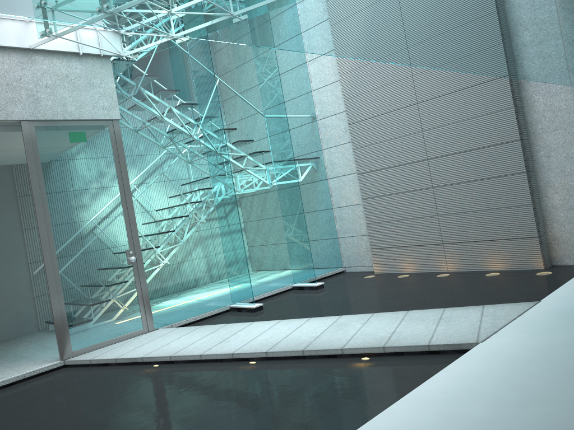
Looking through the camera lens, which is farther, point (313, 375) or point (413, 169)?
point (413, 169)

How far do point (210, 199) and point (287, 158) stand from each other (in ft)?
3.55

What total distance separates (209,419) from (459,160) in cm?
372

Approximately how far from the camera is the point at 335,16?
2.27 m

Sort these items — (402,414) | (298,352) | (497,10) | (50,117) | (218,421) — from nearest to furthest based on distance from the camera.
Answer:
1. (402,414)
2. (218,421)
3. (298,352)
4. (497,10)
5. (50,117)

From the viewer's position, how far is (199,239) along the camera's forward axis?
5.21 m

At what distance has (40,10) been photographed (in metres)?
1.37

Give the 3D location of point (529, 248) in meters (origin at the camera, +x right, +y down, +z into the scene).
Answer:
(2.31, 0.48, 4.73)

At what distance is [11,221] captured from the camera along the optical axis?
5.82 meters

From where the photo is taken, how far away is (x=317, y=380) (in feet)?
9.25

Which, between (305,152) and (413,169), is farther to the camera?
(305,152)

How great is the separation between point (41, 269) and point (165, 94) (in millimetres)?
2689

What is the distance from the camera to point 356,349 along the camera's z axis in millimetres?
3093

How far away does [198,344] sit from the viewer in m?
3.88

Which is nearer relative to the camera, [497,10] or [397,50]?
[397,50]

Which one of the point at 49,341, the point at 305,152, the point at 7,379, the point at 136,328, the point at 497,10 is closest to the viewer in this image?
the point at 497,10

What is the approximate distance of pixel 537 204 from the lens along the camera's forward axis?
15.5 ft

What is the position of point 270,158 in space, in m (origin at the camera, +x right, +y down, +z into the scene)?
(-0.20, -0.48, 6.04)

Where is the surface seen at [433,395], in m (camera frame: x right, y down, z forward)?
(0.66, 0.88, 2.22)

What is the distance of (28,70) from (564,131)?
4801 millimetres

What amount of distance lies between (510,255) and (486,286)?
680mm

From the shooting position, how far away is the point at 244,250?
5.12 m

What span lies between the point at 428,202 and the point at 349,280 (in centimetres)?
133
